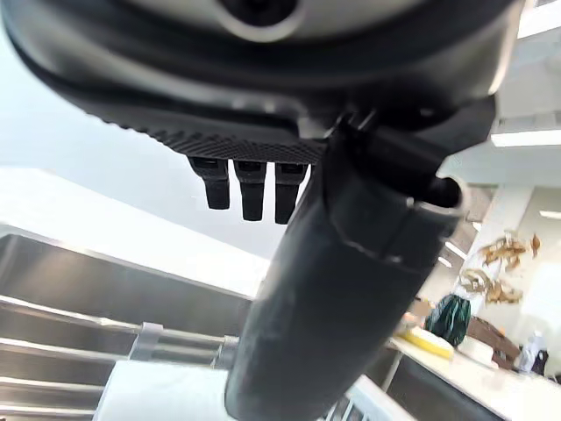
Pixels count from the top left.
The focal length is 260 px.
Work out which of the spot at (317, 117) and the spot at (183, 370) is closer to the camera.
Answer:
The spot at (317, 117)
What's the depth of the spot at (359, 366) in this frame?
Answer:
66mm
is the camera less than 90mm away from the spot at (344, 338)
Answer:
Yes
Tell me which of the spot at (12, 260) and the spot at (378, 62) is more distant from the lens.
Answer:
The spot at (12, 260)
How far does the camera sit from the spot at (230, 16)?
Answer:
39mm
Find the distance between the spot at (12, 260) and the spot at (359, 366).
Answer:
386mm
